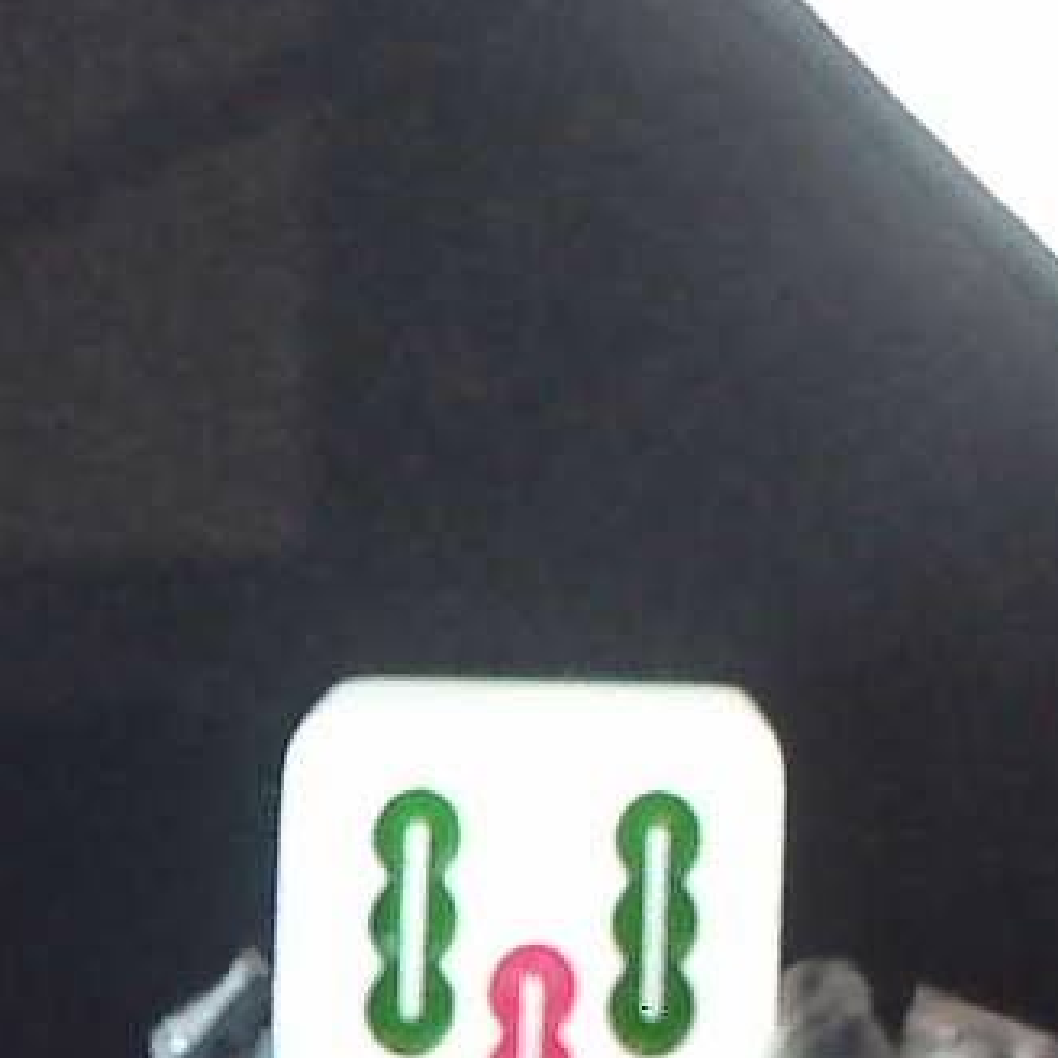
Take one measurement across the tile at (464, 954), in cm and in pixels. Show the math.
True span ≈ 3.3 cm
Opposite edges: (275, 954), (778, 954)
Span in the image = 778 - 275 = 503 px
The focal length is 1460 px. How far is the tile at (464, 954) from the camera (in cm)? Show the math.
Depth = focal length × true span / span in the image = 1460 × 3.3 / 503 = 9.6 cm
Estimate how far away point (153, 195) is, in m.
0.11
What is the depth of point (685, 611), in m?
0.12
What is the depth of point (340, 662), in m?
0.11
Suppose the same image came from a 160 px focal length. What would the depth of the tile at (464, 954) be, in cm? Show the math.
Depth = focal length × true span / span in the image = 160 × 3.3 / 503 = 1.0 cm
